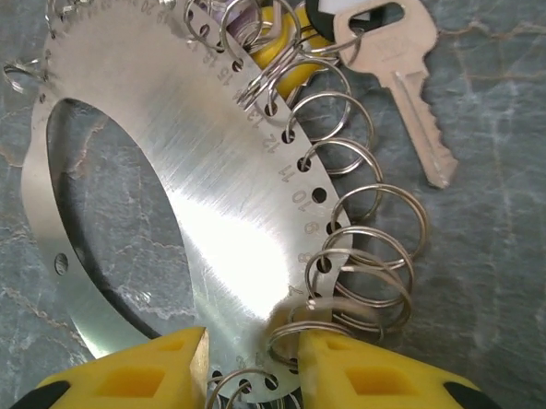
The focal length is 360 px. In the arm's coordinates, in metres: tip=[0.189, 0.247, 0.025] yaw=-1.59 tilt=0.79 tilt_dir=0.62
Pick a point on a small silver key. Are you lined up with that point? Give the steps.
Small silver key: at (393, 50)
Going straight down, the gripper lands at: (264, 340)
Error right in the image ≈ 0.038 m
Error up in the image ≈ 0.075 m
Image right, in the arm's axes = (cos(yaw), sin(yaw)) = (cos(-1.59), sin(-1.59)) = (-0.019, -1.000)
Image up, in the arm's axes = (-sin(yaw), cos(yaw)) = (1.000, -0.019)
Move = error right · image right + error up · image up = 0.038 · (-0.019, -1.000) + 0.075 · (1.000, -0.019) = (0.074, -0.039) m
Target = tip + move = (0.189, 0.247) + (0.074, -0.039) = (0.263, 0.208) m
Distance to move = √(0.074² + (-0.039)²) = 0.084 m
Lined up (within 0.02 m)? 0.084 ≥ 0.02, so no
